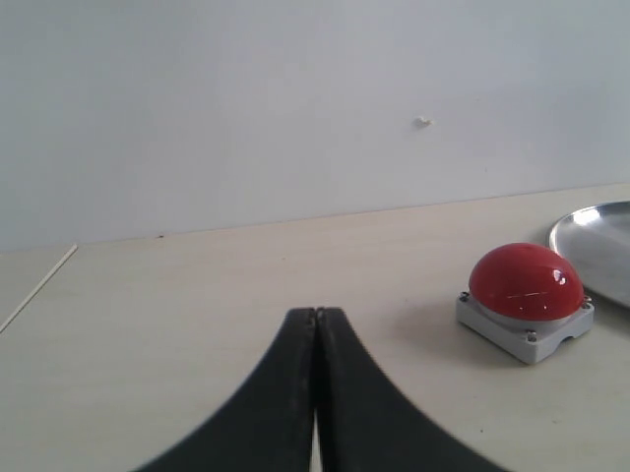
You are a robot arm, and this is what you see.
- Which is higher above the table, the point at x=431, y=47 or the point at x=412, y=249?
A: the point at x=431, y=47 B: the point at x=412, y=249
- A
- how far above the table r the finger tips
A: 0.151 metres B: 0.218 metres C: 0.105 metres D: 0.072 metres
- B
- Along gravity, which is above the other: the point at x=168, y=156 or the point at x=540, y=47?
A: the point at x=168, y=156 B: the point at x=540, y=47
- B
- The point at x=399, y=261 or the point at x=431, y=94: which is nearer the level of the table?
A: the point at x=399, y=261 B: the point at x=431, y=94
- A
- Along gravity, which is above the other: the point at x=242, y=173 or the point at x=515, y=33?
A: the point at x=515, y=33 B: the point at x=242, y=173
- A
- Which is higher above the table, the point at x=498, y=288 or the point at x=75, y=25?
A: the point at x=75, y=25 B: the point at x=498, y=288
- A
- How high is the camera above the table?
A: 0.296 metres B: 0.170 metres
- A
